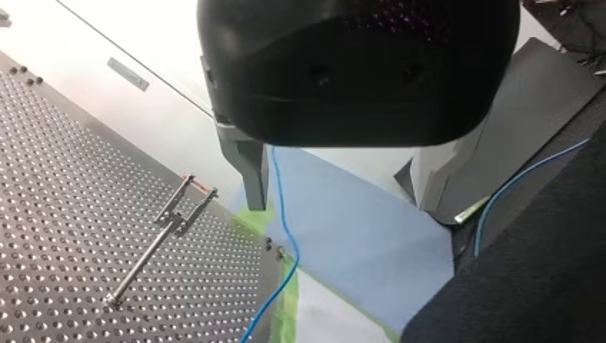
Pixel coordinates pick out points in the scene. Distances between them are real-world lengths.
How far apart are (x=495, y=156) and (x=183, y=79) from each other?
94.1cm

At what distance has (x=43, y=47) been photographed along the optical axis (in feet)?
3.81

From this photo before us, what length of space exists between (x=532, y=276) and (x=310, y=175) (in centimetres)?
67.5

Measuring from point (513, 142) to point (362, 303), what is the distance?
680mm

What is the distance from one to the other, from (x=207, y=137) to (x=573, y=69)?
1062mm

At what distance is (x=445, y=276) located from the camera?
1216 millimetres

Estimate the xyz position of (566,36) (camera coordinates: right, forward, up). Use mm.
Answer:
(869, 1461, 499)

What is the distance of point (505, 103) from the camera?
1.35 meters

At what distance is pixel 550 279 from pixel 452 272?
53.0cm

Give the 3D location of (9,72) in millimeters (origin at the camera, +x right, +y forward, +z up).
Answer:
(-489, 711, 185)

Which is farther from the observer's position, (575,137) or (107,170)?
(575,137)

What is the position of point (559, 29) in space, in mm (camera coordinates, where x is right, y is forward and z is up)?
(869, 1503, 538)

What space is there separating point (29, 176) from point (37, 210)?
6.5 centimetres

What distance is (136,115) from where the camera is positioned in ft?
4.03

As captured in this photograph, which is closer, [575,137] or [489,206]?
[575,137]

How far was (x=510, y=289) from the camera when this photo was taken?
2.485 ft

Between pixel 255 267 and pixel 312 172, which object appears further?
pixel 312 172

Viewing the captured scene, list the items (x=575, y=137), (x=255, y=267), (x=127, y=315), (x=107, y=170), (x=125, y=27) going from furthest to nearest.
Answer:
(x=125, y=27) → (x=575, y=137) → (x=255, y=267) → (x=107, y=170) → (x=127, y=315)

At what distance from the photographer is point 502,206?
4.094ft

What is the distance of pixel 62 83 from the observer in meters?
1.19

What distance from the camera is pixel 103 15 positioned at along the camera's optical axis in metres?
1.26

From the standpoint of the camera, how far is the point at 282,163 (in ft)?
4.11

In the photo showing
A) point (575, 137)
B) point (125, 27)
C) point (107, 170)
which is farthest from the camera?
point (125, 27)
